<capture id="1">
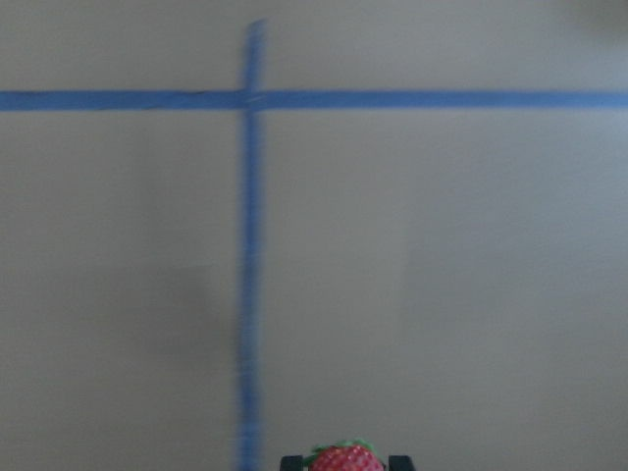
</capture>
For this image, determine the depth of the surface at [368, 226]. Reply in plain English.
I'd estimate 22.2 cm.
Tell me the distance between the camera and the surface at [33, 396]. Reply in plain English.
20.4 cm.
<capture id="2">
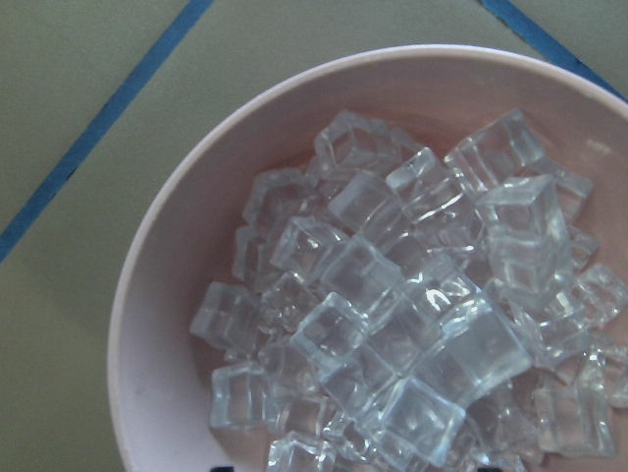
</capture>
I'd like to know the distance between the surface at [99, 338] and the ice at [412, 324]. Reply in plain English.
Best guess: 17.2 cm.
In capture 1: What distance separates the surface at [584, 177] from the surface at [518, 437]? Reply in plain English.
roughly 13.8 cm
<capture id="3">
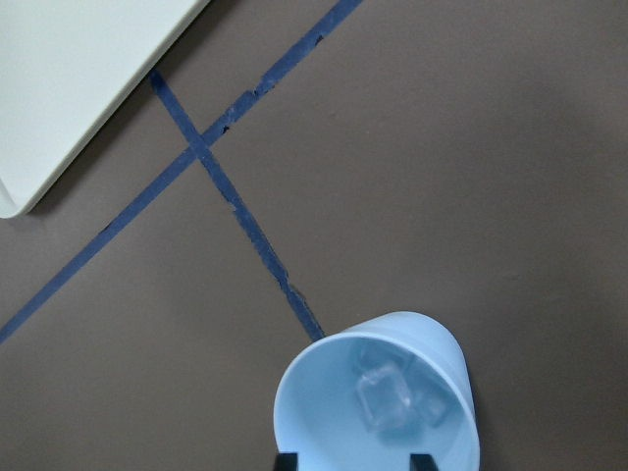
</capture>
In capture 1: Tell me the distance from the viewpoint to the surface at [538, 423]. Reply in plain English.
Roughly 23.2 cm.
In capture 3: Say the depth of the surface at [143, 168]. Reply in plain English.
30.0 cm or so.
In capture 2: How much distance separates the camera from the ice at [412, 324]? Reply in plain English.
It's 17.7 cm away.
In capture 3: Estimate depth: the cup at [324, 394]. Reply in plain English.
Estimated at 20.1 cm.
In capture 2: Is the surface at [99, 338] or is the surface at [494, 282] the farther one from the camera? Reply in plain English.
The surface at [99, 338] is further away.
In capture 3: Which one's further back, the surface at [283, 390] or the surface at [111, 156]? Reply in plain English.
The surface at [111, 156] is the more distant one.
